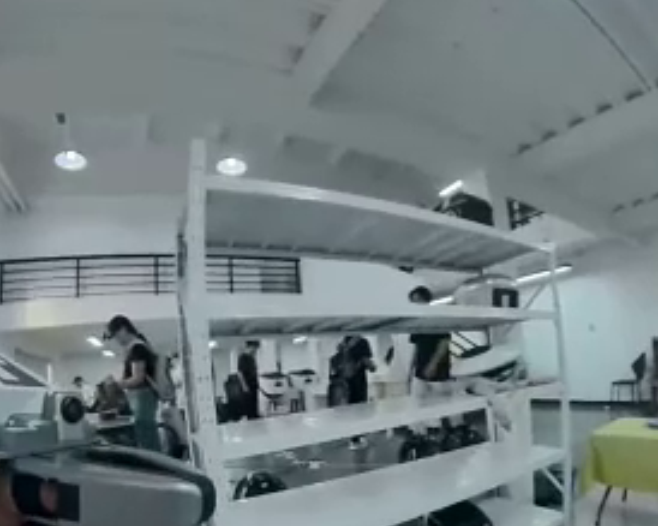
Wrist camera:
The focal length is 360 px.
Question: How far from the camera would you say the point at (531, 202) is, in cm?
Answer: 311.1 centimeters

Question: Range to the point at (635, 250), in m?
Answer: 4.290 meters

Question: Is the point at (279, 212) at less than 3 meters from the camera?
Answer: Yep

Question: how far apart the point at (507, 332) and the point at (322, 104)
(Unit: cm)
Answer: 186.8 centimeters

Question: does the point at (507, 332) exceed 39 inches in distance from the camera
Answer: Yep

